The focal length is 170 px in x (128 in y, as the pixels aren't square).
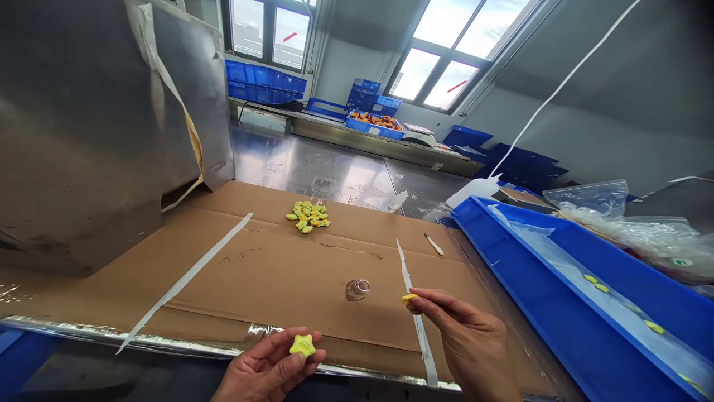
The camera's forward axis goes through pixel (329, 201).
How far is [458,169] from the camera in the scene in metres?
1.36

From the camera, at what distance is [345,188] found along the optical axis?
638 mm

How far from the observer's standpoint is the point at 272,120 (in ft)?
3.60

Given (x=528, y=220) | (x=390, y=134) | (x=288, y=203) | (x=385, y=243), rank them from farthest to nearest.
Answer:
(x=390, y=134)
(x=528, y=220)
(x=288, y=203)
(x=385, y=243)

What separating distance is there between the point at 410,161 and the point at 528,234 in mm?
924

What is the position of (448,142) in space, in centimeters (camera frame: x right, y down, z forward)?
(212.2, -140.1, 312.0)

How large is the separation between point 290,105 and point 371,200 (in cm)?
113.9

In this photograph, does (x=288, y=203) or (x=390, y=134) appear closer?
(x=288, y=203)

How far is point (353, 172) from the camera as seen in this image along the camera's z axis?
780 mm

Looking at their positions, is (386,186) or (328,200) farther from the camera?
(386,186)

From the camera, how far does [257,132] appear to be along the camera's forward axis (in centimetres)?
118.9

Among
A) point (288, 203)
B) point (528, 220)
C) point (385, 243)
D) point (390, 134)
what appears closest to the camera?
point (385, 243)

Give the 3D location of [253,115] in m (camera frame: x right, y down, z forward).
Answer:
(-0.480, -0.716, 1.097)

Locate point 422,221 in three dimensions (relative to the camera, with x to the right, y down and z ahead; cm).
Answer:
(29.9, 8.8, 56.1)

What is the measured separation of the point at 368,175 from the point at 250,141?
3.151 feet

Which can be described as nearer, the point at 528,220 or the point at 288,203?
the point at 288,203

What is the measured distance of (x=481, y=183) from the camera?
2.131 feet

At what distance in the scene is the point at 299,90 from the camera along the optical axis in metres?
1.28

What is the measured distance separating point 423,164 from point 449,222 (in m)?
0.94

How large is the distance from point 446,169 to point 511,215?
86.7 centimetres

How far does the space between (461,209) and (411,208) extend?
0.17 meters

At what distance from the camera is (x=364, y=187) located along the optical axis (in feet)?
2.23

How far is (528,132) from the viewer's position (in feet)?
8.38
